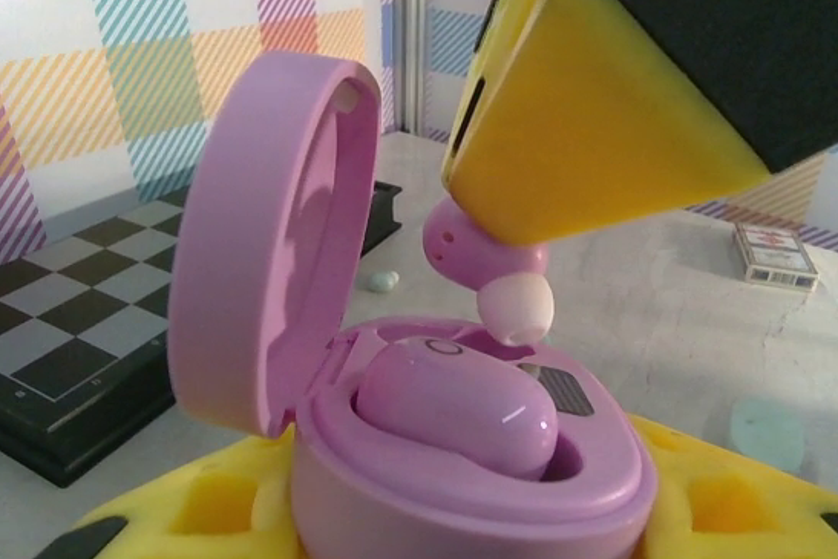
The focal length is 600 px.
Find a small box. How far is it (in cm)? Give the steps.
Location: (772, 251)
Endpoints: (740, 252), (811, 262)
Size in the image = √((811 − 740)² + (262 − 252)²) = 72 px
Real size ≈ 6.2 cm
Depth = focal length × real size ÷ size in the image = 600 × 6.2 ÷ 72 = 51.7 cm
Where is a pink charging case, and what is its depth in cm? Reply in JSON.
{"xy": [399, 515], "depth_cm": 4.8}
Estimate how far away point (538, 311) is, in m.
0.088
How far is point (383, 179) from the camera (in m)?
0.709
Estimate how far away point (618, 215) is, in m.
0.078
